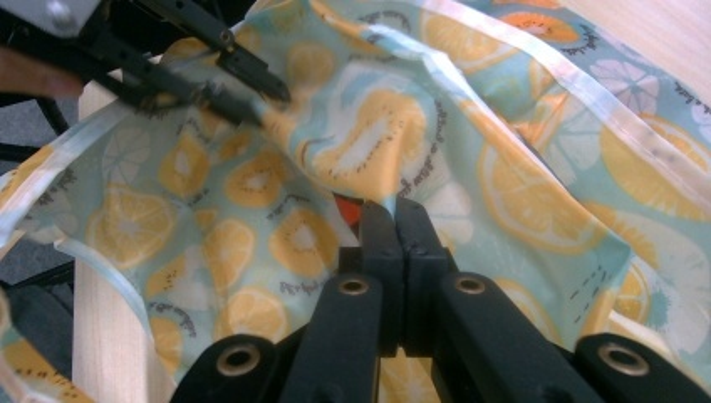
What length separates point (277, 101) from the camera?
209 millimetres

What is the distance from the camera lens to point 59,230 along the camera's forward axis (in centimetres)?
18.8

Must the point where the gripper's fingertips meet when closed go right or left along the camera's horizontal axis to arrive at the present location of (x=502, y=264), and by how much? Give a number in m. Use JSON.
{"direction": "right", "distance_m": 0.057}

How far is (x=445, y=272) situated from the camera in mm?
79

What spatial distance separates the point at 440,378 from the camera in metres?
0.073

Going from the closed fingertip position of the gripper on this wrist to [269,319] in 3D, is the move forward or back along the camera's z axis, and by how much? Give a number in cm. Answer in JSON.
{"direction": "forward", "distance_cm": 8.5}

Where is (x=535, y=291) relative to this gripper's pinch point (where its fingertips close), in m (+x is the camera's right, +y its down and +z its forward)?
(0.069, 0.032, 0.044)

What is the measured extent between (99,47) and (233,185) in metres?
0.104

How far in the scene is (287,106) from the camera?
20.7 centimetres

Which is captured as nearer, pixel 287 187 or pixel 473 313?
pixel 473 313

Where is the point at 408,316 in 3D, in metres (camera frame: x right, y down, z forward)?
(0.012, 0.025, 0.080)

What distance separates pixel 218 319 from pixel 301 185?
0.302ft

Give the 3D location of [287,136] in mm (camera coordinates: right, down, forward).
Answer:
(-35, -34, 192)

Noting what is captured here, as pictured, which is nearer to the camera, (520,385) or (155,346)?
(520,385)

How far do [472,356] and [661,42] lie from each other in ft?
1.121

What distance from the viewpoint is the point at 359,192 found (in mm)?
129

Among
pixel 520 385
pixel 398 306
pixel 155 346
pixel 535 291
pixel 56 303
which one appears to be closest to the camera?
pixel 520 385

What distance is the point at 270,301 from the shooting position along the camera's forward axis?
7.97 inches

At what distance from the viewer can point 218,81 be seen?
0.205m

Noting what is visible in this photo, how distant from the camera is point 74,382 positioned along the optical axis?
0.657 feet

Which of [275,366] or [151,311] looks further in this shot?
[151,311]

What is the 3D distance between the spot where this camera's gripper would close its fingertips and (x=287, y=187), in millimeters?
134

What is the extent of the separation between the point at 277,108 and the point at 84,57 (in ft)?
0.294

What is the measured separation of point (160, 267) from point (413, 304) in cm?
18.7

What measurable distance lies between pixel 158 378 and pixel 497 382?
0.677 feet

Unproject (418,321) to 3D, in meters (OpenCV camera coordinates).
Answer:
(0.014, 0.026, 0.080)

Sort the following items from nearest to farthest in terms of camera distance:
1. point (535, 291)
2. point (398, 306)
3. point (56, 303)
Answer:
point (398, 306) < point (535, 291) < point (56, 303)
